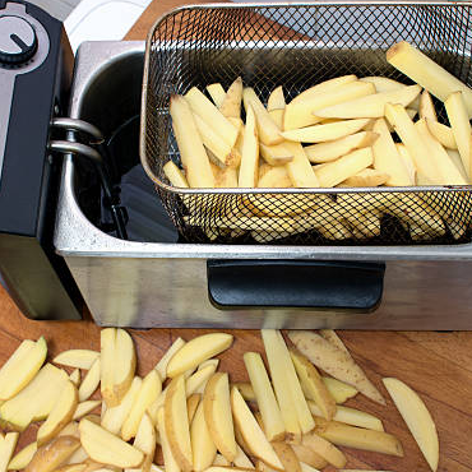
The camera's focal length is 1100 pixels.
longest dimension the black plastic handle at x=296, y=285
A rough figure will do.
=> Approximately 0.11 metres.
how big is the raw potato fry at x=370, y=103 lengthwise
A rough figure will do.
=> Approximately 0.07 metres.
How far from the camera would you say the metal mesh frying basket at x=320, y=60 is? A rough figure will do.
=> Approximately 0.77 metres.
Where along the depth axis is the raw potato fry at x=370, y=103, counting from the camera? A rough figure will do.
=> Approximately 0.72 metres.
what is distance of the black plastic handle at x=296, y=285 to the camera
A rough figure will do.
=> Approximately 0.70 metres.
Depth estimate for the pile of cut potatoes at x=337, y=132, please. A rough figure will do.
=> Approximately 0.71 metres.
